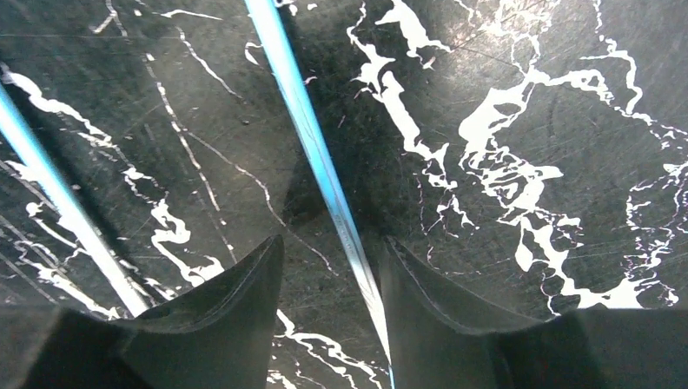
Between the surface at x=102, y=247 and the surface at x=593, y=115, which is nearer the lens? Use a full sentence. In the comparison between the surface at x=593, y=115 and the surface at x=102, y=247, the closer to the camera is the surface at x=593, y=115.
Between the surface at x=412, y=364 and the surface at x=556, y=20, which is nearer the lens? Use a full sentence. In the comparison between the surface at x=556, y=20 and the surface at x=412, y=364, the closer to the camera is the surface at x=412, y=364.
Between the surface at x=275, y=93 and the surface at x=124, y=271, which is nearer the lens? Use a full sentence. In the comparison between the surface at x=124, y=271 and the surface at x=275, y=93, the closer to the camera is the surface at x=275, y=93.
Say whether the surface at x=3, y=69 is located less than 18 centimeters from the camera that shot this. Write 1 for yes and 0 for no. 1
